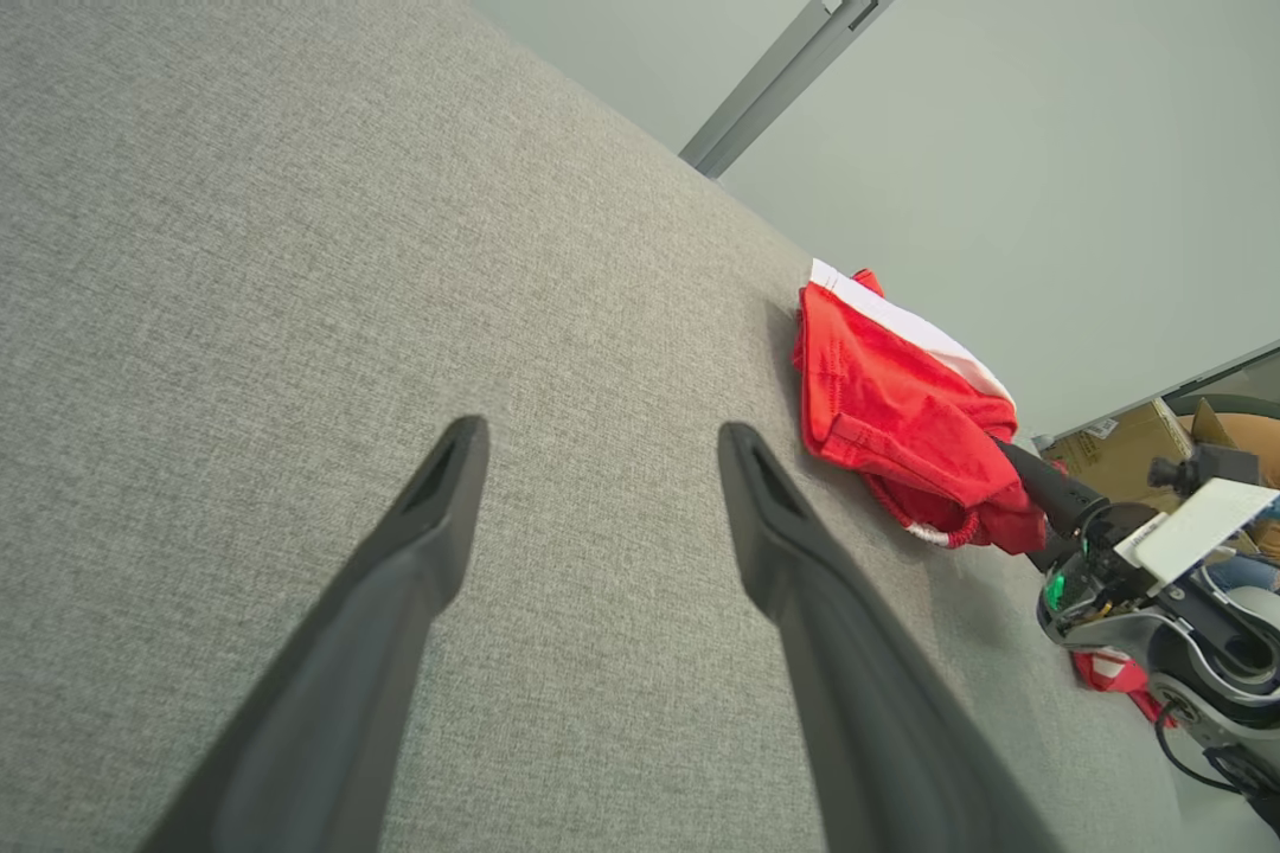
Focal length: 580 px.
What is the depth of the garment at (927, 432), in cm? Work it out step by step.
True size ≈ 17.6 cm
Edge pixels: (799, 329), (1046, 528)
Apparent size = √((1046 − 799)² + (528 − 329)²) = 317 px
Depth = focal length × true size ÷ apparent size = 580 × 17.6 ÷ 317 = 32.2 cm
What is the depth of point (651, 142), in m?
0.41
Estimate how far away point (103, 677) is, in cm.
12.4
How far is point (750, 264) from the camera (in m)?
0.38
